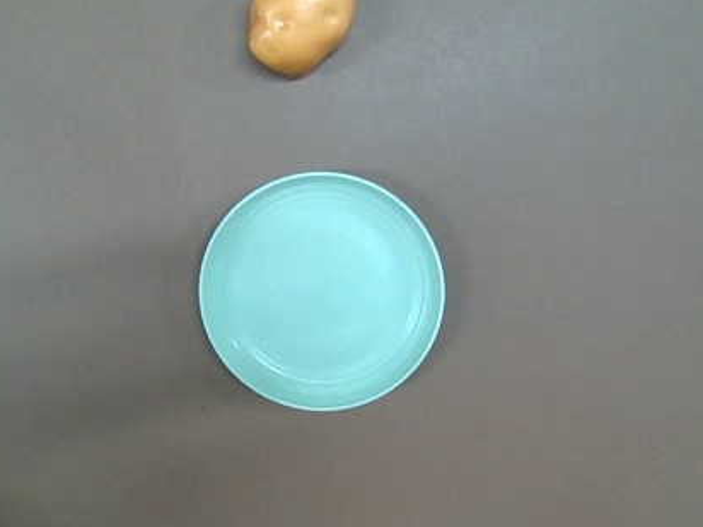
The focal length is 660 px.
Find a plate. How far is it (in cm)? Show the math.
Position in the image: (321, 280)
Endpoints: (200, 291), (444, 291)
Apparent size = 444 - 200 = 244 px
True size ~ 19.7 cm
Depth = focal length * true size / apparent size = 660 * 19.7 / 244 = 53.3 cm
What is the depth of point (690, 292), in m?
0.571
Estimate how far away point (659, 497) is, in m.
0.626
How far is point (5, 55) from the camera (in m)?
0.491
